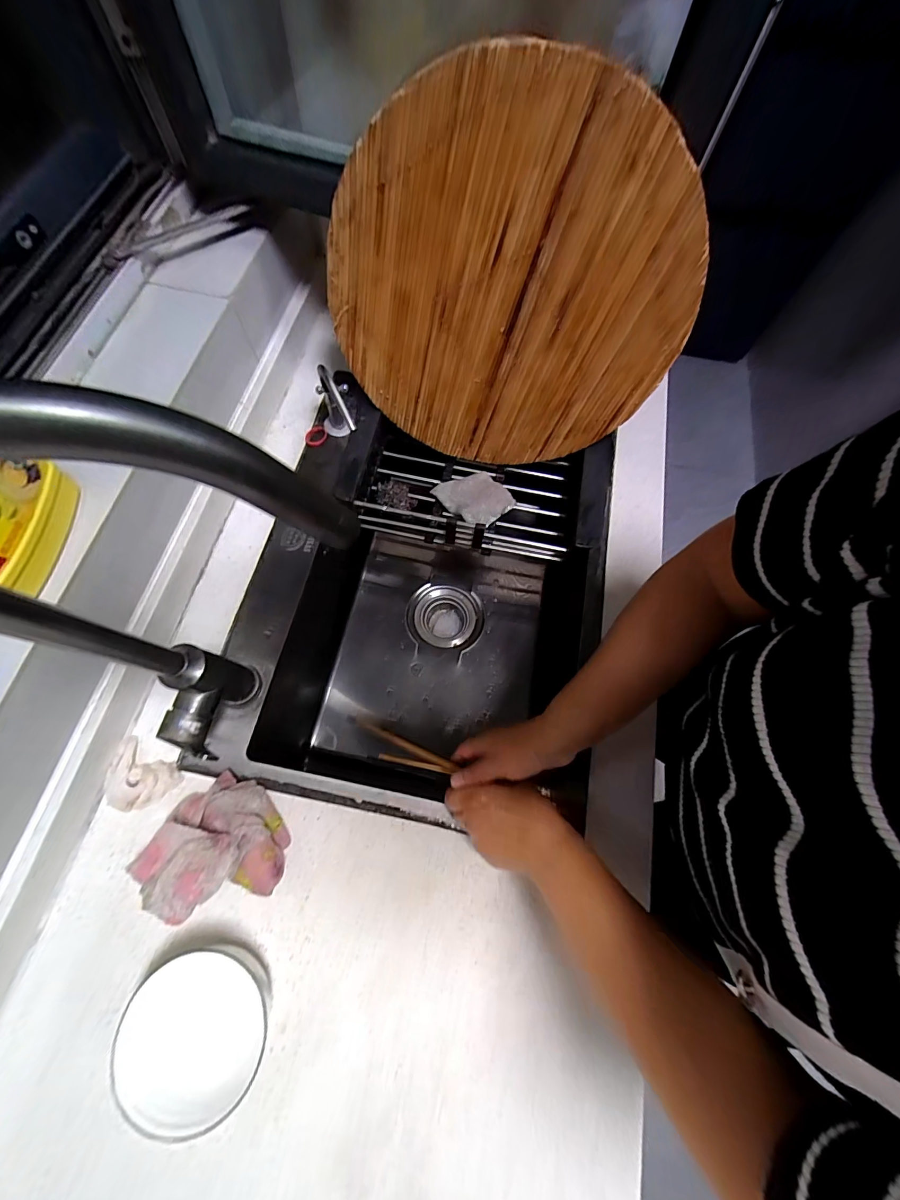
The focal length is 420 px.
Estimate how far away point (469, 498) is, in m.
0.657
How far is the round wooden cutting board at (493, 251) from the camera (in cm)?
49.8
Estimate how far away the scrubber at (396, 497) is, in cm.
66.4
